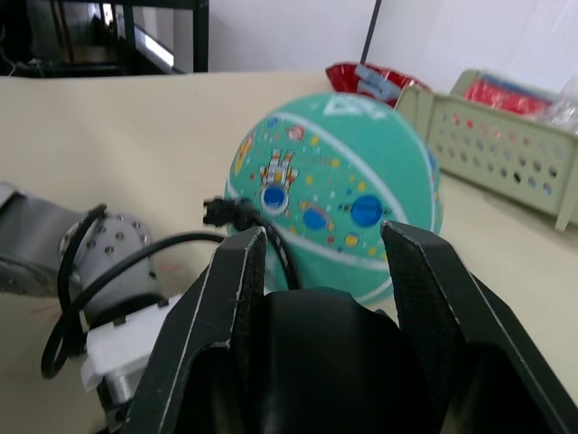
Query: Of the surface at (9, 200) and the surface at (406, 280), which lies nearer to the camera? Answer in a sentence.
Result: Of the surface at (9, 200) and the surface at (406, 280), the shallower in depth is the surface at (406, 280).
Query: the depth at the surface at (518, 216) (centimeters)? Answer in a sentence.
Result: Seen from the camera, the surface at (518, 216) lies at a depth of 47.4 cm.
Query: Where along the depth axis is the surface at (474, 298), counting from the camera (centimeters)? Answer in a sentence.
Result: The surface at (474, 298) lies at roughly 6.2 cm from the camera.
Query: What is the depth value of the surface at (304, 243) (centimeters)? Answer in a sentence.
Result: The photo places the surface at (304, 243) at a depth of 21.9 cm.
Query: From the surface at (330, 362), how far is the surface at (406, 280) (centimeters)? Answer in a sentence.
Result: The Euclidean distance from the surface at (330, 362) to the surface at (406, 280) measures 2.7 cm.
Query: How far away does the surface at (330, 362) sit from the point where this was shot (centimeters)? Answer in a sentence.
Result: In camera coordinates, the surface at (330, 362) has a depth of 6.6 cm.
